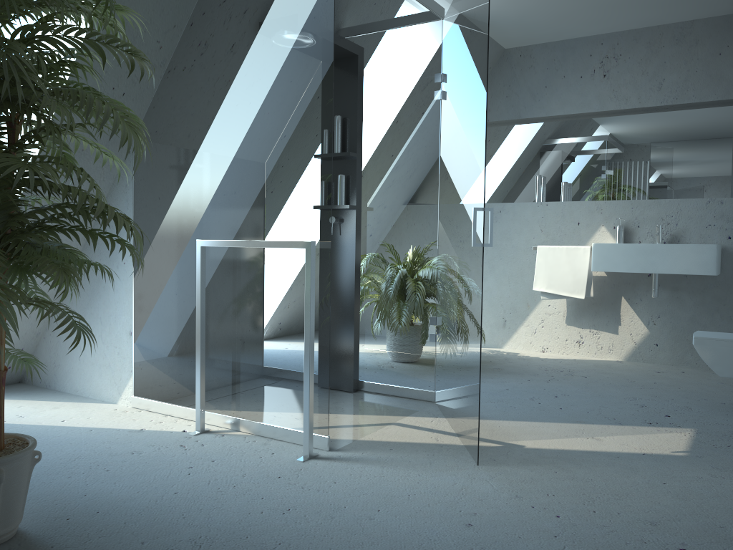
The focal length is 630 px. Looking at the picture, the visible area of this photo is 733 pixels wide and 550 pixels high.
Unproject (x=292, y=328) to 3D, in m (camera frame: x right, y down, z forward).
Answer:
(-0.31, 0.23, 2.69)

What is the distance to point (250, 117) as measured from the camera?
2.78m

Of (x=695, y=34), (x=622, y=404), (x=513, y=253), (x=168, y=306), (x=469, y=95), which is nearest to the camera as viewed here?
(x=469, y=95)

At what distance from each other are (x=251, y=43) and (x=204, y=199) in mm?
727

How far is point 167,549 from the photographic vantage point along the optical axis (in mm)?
1752

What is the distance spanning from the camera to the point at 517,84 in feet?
17.1

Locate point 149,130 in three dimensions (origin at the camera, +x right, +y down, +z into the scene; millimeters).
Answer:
(-1065, -710, 3123)

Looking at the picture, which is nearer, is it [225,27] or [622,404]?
[225,27]

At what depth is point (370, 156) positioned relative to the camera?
363 centimetres

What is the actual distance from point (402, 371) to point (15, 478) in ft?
7.07

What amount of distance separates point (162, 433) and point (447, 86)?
2.16 m

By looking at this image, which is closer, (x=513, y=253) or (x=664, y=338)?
(x=664, y=338)

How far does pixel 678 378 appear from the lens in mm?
4220

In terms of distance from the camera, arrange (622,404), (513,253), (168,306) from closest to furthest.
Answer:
(168,306) < (622,404) < (513,253)

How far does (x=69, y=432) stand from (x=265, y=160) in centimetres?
148

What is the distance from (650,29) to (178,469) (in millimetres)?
4439

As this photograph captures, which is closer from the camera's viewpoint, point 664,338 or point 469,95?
point 469,95

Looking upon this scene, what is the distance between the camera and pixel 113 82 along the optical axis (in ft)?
9.54

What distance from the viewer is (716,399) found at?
3.63m

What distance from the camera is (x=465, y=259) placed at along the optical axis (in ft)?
8.96

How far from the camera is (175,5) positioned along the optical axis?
2.87 m

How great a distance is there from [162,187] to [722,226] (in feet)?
12.4

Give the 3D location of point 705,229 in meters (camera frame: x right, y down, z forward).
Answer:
(2.43, -0.33, 4.54)
